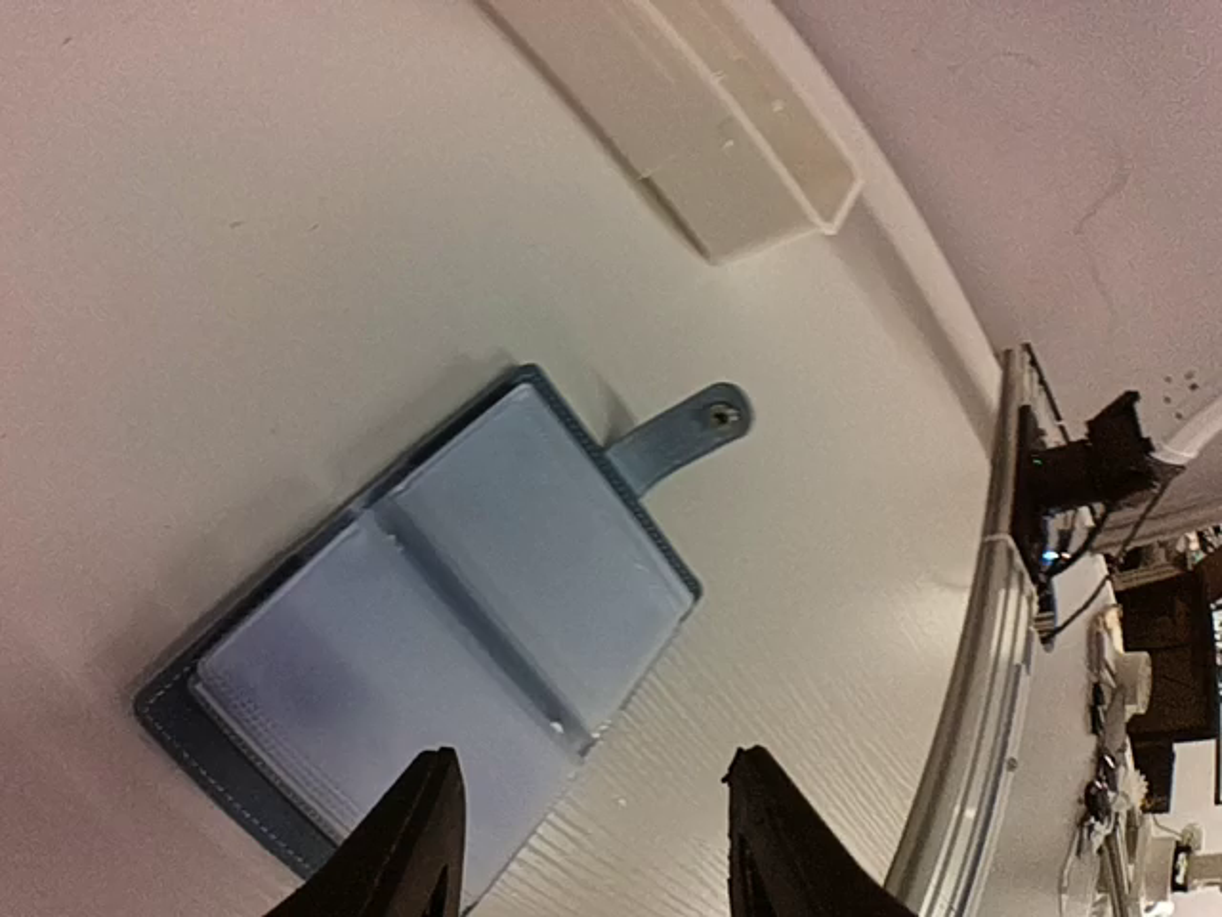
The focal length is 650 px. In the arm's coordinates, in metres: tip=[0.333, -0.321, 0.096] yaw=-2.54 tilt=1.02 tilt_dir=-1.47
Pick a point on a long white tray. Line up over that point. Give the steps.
Long white tray: pixel (736, 144)
Going straight down, the gripper lands at: (401, 747)
Gap right in the image ≈ 0.094 m
Gap up in the image ≈ 0.229 m
Image right, in the arm's axes = (cos(yaw), sin(yaw)) = (cos(-2.54), sin(-2.54)) = (-0.824, -0.566)
Image up, in the arm's axes = (-sin(yaw), cos(yaw)) = (0.566, -0.824)
Move = gap right × image right + gap up × image up = 0.094 × (-0.824, -0.566) + 0.229 × (0.566, -0.824) = (0.052, -0.242) m
Goal = tip + move = (0.333, -0.321) + (0.052, -0.242) = (0.385, -0.563) m
Length of the move = √(0.052² + (-0.242)²) = 0.248 m
Already lined up (within 0.02 m)? 0.248 ≥ 0.02, so no
